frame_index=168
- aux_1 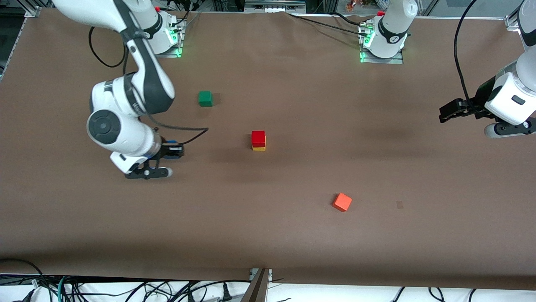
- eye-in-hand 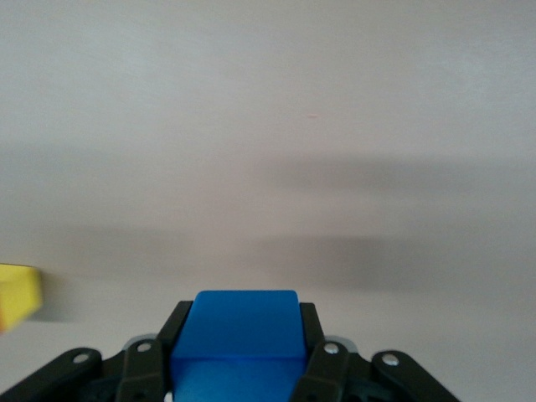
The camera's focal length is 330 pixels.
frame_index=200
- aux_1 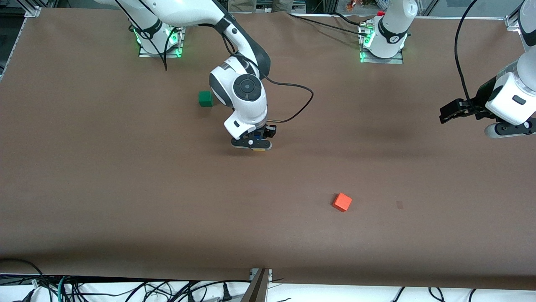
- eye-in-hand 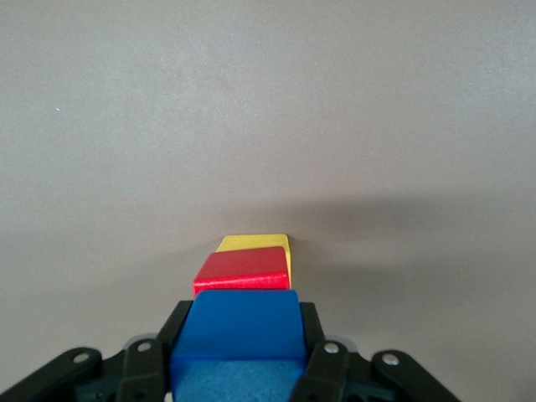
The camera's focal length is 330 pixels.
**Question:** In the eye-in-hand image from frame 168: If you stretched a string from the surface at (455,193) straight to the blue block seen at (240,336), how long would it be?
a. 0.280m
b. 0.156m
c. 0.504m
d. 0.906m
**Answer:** a

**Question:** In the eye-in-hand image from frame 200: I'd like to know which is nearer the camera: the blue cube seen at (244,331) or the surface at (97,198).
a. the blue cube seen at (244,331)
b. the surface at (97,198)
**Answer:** a

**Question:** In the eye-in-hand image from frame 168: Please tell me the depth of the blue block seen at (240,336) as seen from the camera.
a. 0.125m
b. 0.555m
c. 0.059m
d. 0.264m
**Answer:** a

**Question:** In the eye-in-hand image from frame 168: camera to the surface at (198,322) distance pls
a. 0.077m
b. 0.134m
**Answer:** b

